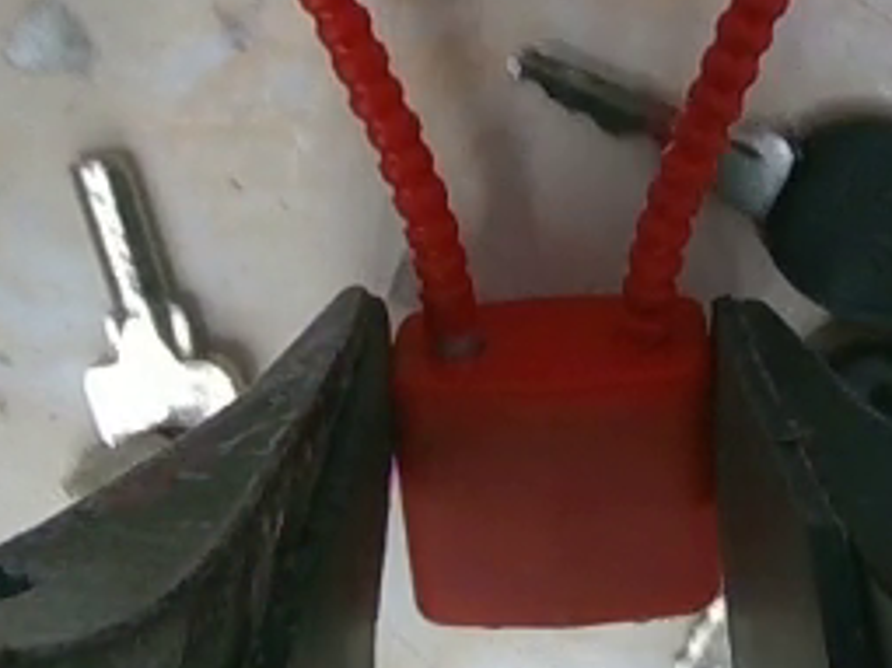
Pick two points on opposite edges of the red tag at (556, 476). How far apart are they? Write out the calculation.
Physical size ≈ 3.5 cm
Endpoints: (550, 302), (562, 627)
Apparent size = sqrt((562 - 550)^2 + (627 - 302)^2) = 325 px
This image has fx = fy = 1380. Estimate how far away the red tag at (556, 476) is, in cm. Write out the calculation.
Distance from the camera = focal length * physical size / apparent size = 1380 * 3.5 / 325 = 14.9 cm
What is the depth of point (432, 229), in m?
0.135
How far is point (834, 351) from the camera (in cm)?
15.5
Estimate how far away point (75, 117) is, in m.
0.146
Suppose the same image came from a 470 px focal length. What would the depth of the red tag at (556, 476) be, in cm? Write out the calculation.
Distance from the camera = focal length * physical size / apparent size = 470 * 3.5 / 325 = 5.1 cm
